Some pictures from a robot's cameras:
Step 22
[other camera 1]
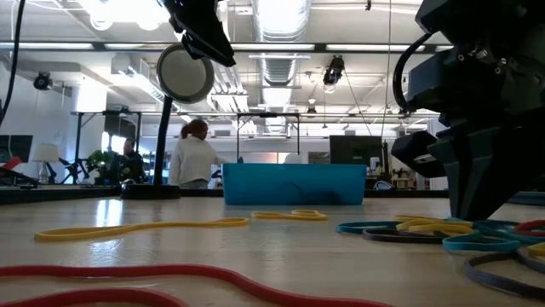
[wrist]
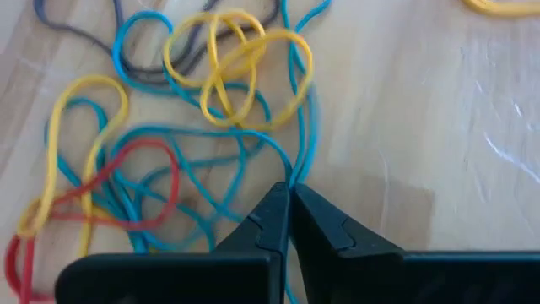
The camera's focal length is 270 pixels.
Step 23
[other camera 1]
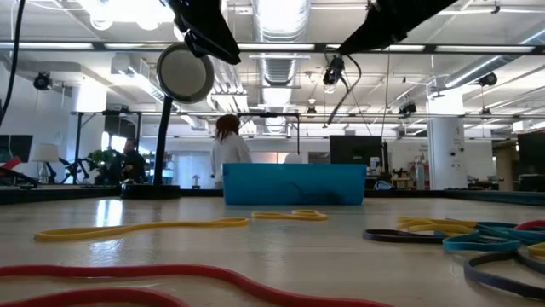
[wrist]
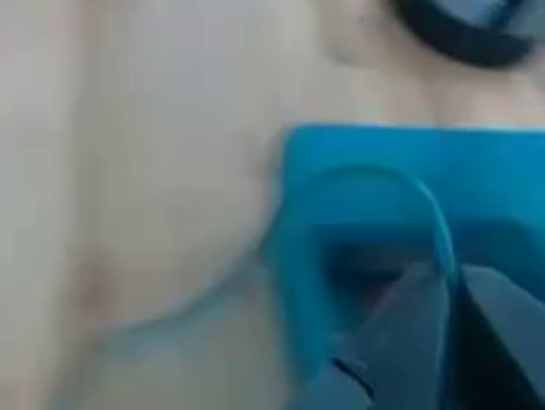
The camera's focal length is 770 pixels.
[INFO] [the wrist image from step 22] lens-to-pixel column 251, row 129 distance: 11.3 cm
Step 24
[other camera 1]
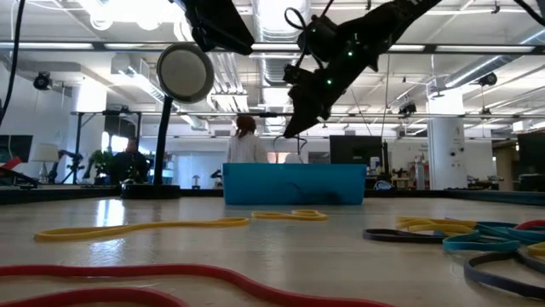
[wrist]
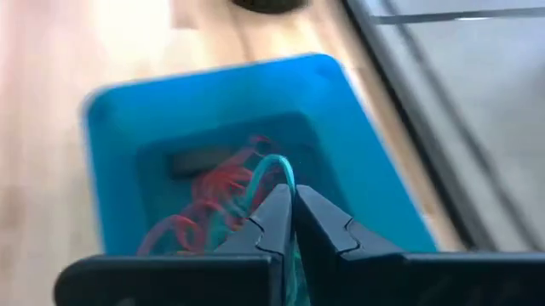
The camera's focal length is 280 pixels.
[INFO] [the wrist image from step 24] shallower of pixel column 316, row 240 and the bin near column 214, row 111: Pixel column 316, row 240
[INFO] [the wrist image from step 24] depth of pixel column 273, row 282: 3.5 cm
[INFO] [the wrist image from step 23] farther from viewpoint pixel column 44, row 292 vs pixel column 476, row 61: Pixel column 476, row 61
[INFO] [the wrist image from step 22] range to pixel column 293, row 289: 10.4 cm
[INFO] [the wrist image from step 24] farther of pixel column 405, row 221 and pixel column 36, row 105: Pixel column 36, row 105
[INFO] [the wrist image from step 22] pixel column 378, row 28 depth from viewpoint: 11.8 cm
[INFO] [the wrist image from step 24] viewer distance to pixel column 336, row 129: 24.2 cm
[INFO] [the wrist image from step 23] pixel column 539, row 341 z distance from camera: 7.8 cm
